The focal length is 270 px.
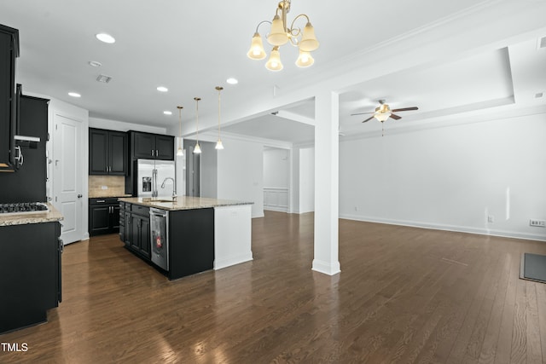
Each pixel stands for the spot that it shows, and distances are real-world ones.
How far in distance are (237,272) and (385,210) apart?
212 inches

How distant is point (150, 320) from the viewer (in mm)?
2287

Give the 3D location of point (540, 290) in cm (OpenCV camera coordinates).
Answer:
(293, 119, 294)

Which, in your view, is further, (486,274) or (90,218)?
(90,218)

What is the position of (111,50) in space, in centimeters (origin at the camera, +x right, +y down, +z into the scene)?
(-187, -152, 311)

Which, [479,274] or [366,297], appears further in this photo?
[479,274]

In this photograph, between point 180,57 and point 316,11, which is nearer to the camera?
point 316,11

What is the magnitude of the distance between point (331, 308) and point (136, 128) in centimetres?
659

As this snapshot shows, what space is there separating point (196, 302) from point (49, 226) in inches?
56.2

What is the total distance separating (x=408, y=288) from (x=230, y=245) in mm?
2267

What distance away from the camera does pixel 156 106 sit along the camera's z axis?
5375mm

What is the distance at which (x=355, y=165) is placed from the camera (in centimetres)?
817

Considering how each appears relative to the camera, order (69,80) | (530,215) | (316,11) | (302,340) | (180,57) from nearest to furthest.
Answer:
(302,340) < (316,11) < (180,57) < (69,80) < (530,215)

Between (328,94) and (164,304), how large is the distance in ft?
10.1

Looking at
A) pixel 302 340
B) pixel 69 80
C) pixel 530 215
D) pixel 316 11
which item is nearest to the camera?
pixel 302 340

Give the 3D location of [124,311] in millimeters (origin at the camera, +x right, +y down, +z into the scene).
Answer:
(-1354, 1180, 2439)

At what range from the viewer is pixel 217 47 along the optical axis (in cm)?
303

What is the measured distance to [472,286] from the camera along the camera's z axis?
3053 millimetres

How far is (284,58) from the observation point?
3.29 metres

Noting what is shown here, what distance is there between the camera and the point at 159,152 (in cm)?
671

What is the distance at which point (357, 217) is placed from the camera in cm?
809

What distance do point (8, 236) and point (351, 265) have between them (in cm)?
365

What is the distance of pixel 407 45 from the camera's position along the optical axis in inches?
110
